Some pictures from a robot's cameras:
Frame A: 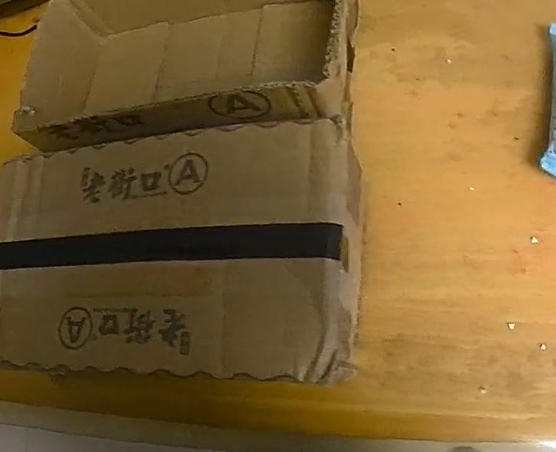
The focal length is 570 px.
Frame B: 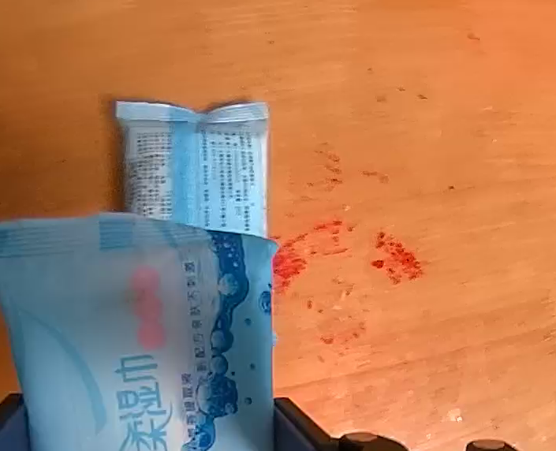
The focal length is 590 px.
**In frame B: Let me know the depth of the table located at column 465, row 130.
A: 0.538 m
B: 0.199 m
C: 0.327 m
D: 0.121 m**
C: 0.327 m

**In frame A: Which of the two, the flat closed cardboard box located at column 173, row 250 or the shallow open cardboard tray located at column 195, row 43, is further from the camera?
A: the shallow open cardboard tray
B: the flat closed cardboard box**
A: the shallow open cardboard tray

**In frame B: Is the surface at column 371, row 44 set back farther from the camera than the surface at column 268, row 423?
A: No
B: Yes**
B: Yes

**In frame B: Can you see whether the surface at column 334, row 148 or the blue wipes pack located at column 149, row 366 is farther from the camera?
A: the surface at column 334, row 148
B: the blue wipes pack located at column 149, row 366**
A: the surface at column 334, row 148

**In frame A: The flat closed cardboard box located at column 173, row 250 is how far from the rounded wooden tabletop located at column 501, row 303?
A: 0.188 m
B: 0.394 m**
A: 0.188 m

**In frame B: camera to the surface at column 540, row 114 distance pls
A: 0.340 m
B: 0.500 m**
A: 0.340 m

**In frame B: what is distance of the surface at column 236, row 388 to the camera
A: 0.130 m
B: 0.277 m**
A: 0.130 m

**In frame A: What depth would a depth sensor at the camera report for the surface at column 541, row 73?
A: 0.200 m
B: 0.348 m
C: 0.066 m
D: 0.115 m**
B: 0.348 m

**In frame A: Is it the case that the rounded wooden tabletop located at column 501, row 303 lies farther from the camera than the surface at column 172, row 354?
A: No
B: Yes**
B: Yes

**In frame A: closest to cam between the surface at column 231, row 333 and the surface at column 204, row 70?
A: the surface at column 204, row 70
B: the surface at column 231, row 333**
B: the surface at column 231, row 333

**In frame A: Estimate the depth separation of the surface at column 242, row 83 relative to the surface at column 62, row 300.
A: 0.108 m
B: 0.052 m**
A: 0.108 m

